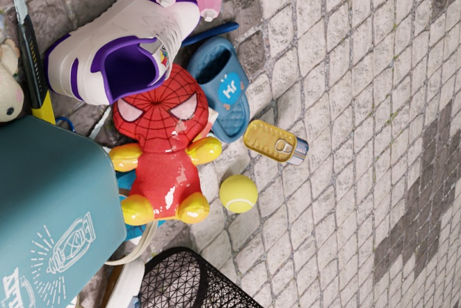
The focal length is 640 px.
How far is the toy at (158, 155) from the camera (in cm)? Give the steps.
Opposite edges: (174, 63), (173, 219)
Physical size parallel to the image plane ≈ 20.5 cm
Apparent size = √((174 - 173)² + (219 - 63)²) = 156 px
Distance from the camera = focal length · physical size / apparent size = 640 · 20.5 / 156 = 84.1 cm
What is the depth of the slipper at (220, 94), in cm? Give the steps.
Opposite edges: (204, 42), (242, 135)
Physical size parallel to the image plane ≈ 15.4 cm
Apparent size = √((242 - 204)² + (135 - 42)²) = 100 px
Distance from the camera = focal length · physical size / apparent size = 640 · 15.4 / 100 = 98.6 cm
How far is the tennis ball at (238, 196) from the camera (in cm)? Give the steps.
Opposite edges: (218, 193), (258, 193)
Physical size parallel to the image plane ≈ 6.7 cm
Apparent size = 258 - 218 = 40 px
Distance from the camera = focal length · physical size / apparent size = 640 · 6.7 / 40 = 107.2 cm
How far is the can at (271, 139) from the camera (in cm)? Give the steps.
Opposite edges: (245, 129), (305, 156)
Physical size parallel to the image plane ≈ 11.2 cm
Apparent size = √((305 - 245)² + (156 - 129)²) = 66 px
Distance from the camera = focal length · physical size / apparent size = 640 · 11.2 / 66 = 108.6 cm
